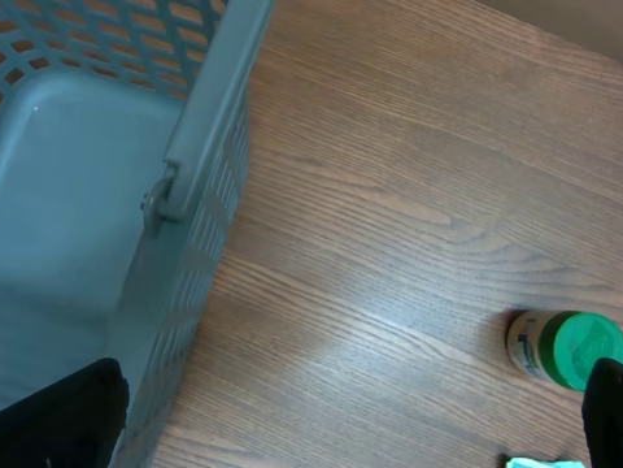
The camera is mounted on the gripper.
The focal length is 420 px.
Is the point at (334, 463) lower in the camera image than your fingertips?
Yes.
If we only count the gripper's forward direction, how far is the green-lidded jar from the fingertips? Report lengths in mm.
159 millimetres.
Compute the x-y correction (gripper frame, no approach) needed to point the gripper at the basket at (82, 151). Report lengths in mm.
Left by 249 millimetres / down by 36 millimetres.
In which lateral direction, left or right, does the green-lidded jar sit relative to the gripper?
Right.
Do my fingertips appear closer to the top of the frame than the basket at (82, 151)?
No.
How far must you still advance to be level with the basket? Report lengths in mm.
336 millimetres.
